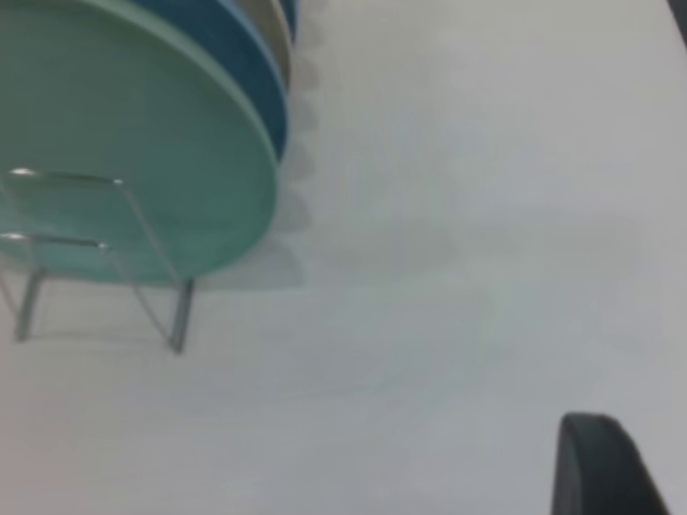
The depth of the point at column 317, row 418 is 443 millimetres.
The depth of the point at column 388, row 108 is 556 millimetres.
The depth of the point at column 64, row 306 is 476 millimetres.
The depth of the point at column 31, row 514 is 415 millimetres.
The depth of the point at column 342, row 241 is 502 millimetres.
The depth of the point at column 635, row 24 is 600 millimetres.
